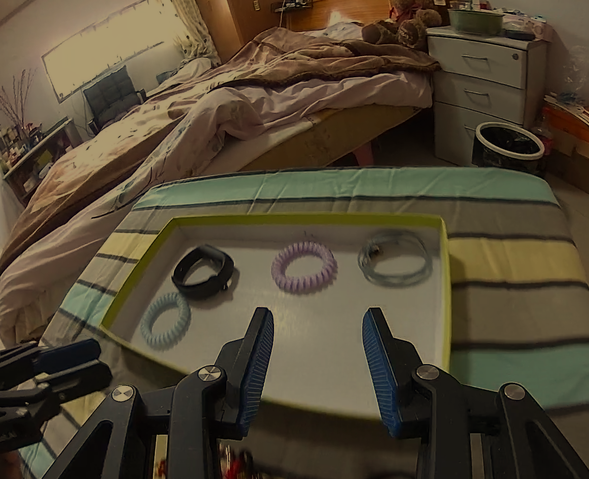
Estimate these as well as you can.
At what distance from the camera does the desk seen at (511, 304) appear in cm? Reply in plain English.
The estimated depth of the desk seen at (511, 304) from the camera is 17.1 cm.
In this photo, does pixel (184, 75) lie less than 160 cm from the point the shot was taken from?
no
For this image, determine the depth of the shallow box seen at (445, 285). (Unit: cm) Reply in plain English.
From the look of it, the shallow box seen at (445, 285) is 17.0 cm from the camera.
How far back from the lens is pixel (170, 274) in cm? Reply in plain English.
The distance from the camera to pixel (170, 274) is 29.9 cm.
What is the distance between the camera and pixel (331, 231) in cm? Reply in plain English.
Pixel (331, 231) sits 25.6 cm from the camera.
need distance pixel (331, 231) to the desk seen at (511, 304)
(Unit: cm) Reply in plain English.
The direct distance between pixel (331, 231) and the desk seen at (511, 304) works out to 16.1 cm.
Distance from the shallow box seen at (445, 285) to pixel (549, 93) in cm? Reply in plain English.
The actual distance between pixel (549, 93) and the shallow box seen at (445, 285) is close to 134.8 cm.
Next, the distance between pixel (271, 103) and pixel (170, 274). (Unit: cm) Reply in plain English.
The distance of pixel (271, 103) from pixel (170, 274) is about 68.3 cm.
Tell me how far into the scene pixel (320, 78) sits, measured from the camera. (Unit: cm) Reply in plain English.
The z-distance from the camera to pixel (320, 78) is 87.6 cm.
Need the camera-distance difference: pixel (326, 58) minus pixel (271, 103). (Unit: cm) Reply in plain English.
With pixel (271, 103) set to zero depth, pixel (326, 58) sits at 23.6 cm.
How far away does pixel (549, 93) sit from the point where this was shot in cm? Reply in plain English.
The distance between the camera and pixel (549, 93) comes out to 80.1 cm.
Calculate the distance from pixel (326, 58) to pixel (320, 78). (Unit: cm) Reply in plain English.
A string stretched from pixel (326, 58) to pixel (320, 78) would measure 28.5 cm.
